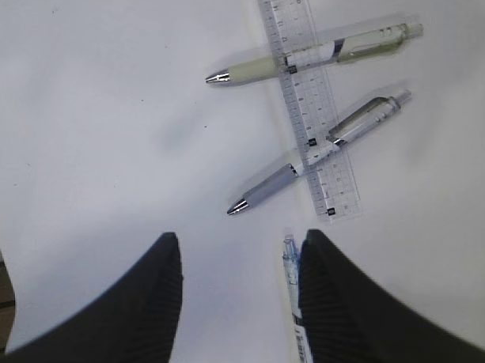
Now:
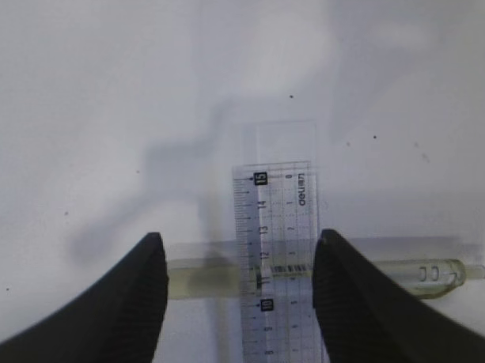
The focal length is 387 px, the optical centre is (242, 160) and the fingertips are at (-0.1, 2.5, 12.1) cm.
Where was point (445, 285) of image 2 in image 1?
[397, 38]
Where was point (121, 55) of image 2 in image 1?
out of view
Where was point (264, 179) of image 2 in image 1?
out of view
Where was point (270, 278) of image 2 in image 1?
[290, 51]
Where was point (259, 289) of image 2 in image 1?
[287, 64]
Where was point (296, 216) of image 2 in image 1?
[297, 10]
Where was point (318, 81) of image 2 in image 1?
out of view
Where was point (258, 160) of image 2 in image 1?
out of view
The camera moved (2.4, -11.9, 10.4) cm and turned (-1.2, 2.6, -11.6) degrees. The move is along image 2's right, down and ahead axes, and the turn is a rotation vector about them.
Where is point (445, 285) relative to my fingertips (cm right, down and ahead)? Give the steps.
Same point in image 1: (397, 38)
Lens distortion: small
Without the rotation = (397, 38) rotated by (1.2, -2.6, 11.6) degrees = (400, 63)
Parallax in y = 63 - 285 = -222 px
Pixels from centre = 63 - 160 = -97 px
Depth = (focal length × move down - pixels from centre × move ahead) / parallax = (387 × (-11.9) - (-97) × 10.4) / (-222) = (-4605.3 - (-1008.8)) / (-222) = -3596.5 / (-222) = 16.2 cm
Right of the camera = (x - centre x) × depth / focal length = (445 - 242) × 16.2 / 387 = 8.5 cm
Down from the camera = (y - centre y) × depth / focal length = (285 - 160) × 16.2 / 387 = 5.2 cm
From the fingertips = (right, down, depth) - fingertips = (8.5, 5.2, 16.2) - (-0.1, 2.5, 12.1) = (8.6, 2.7, 4.1) cm
Between the fingers? no
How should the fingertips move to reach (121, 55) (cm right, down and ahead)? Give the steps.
Same point in image 1: out of view, so can't triangulate
Depth by eye ≈ 14.8 cm
Right of the camera = (x - centre x) × depth / focal length = (121 - 242) × 14.8 / 387 = -4.6 cm
Down from the camera = (y - centre y) × depth / focal length = (55 - 160) × 14.8 / 387 = -4.0 cm
From the fingertips = (right, down, depth) - fingertips = (-4.6, -4.0, 14.8) - (-0.1, 2.5, 12.1) = (-4.5, -6.5, 2.7) cm
Between the fingers? no
